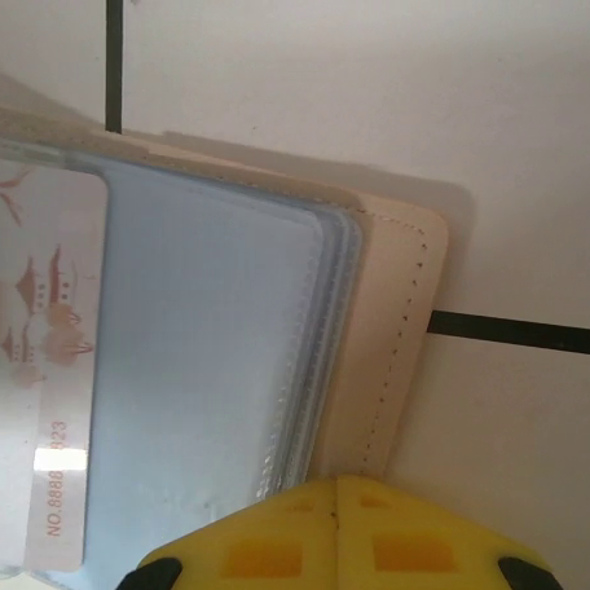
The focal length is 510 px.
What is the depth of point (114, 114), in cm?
10.0
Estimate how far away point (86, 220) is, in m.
0.094
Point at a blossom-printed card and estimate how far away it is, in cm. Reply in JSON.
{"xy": [7, 232], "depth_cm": 9.5}
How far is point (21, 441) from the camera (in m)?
0.102
